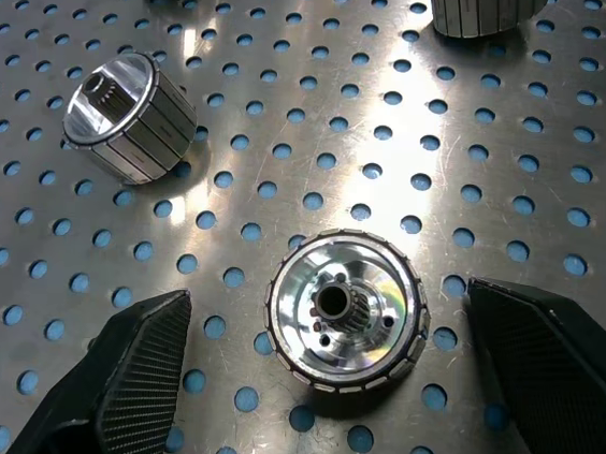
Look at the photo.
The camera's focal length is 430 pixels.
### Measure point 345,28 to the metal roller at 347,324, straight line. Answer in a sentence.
A straight line from point 345,28 to the metal roller at 347,324 would be 0.120 m long.

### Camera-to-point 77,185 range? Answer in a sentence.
The depth at point 77,185 is 0.147 m.

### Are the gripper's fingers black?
Yes, they are black.

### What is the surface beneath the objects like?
It is a shiny, grey metal surface perforated with rows of round holes.

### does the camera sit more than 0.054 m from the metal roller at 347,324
Yes

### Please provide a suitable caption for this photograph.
A robotic gripper is positioned over a cylindrical metal part, with similar parts standing nearby.

